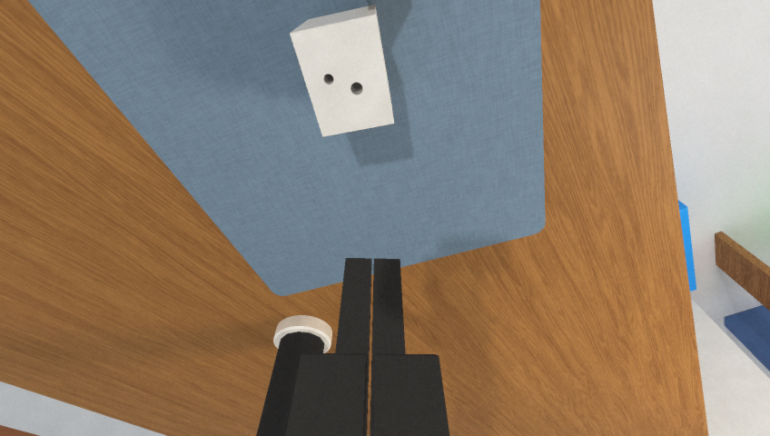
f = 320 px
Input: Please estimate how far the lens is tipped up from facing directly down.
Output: approximately 38°
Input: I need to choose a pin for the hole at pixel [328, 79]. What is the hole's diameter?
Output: approximately 7 millimetres
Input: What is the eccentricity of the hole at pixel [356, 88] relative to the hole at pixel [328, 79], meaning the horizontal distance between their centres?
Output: approximately 20 millimetres
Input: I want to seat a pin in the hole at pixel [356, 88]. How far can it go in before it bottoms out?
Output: approximately 15 millimetres
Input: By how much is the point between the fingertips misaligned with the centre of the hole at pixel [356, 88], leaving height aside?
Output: approximately 41 millimetres
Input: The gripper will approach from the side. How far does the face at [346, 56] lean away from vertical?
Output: approximately 90°
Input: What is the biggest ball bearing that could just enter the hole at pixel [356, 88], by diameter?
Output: approximately 8 millimetres
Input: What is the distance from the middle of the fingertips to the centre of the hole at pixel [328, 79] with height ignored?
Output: approximately 54 millimetres
